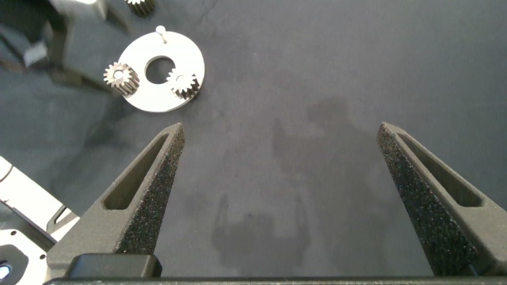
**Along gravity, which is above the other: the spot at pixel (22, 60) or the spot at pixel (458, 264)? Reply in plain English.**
The spot at pixel (458, 264) is higher.

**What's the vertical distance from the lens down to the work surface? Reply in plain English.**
The camera is at 37.1 centimetres.

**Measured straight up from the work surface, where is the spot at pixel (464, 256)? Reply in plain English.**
It's 29.5 centimetres up.

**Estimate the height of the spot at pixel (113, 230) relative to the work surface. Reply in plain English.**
It's 29.7 centimetres up.

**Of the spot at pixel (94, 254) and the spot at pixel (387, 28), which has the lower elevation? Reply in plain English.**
The spot at pixel (387, 28) is lower.

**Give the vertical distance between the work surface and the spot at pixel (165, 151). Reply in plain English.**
It's 27.0 centimetres up.

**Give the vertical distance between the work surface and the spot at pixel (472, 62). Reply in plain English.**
Its height is 0.0 centimetres.

